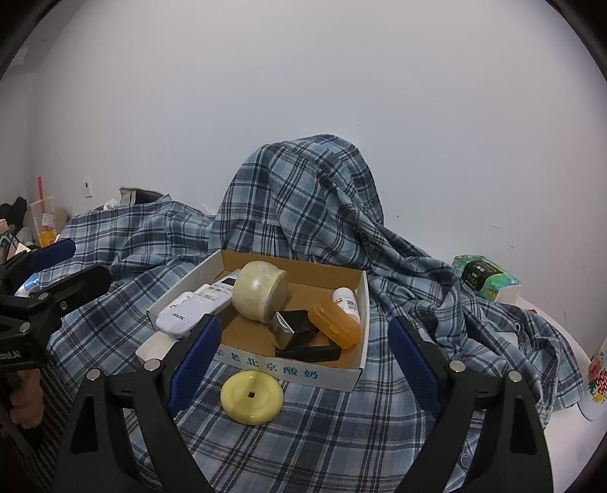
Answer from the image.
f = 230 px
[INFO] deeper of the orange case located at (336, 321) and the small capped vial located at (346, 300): small capped vial
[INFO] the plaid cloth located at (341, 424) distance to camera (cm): 16.3
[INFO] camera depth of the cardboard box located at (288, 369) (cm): 19.5
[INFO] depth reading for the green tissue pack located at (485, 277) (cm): 31.6
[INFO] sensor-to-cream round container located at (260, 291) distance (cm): 25.2
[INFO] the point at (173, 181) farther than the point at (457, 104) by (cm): 21.0
